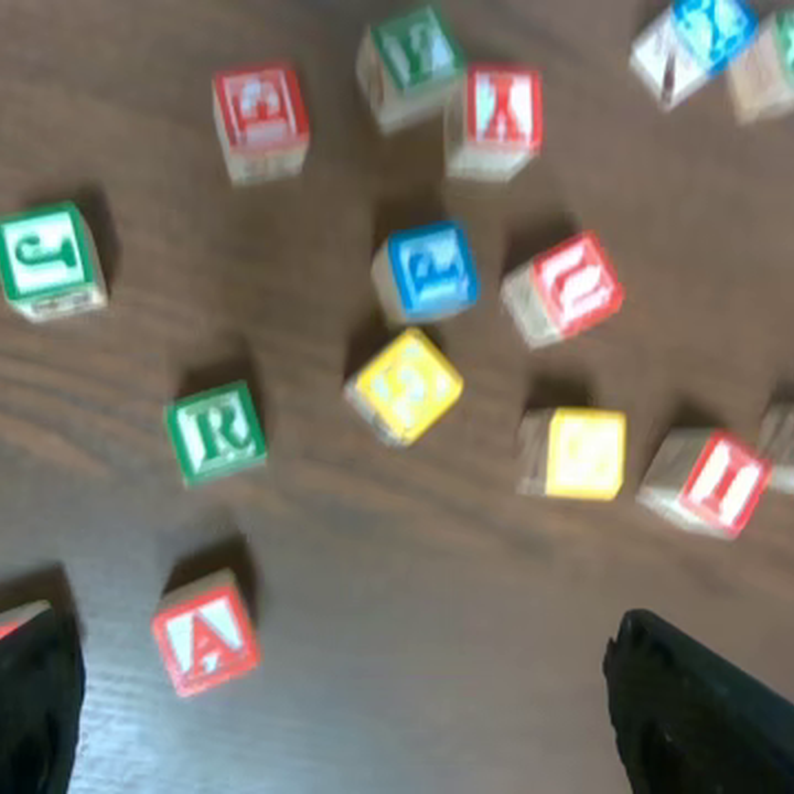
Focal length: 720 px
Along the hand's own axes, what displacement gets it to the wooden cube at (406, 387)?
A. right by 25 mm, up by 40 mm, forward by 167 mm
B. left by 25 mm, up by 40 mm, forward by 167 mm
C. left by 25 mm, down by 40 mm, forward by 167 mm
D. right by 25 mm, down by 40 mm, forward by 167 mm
D
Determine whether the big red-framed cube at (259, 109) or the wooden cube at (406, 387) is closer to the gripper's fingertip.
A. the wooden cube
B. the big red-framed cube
A
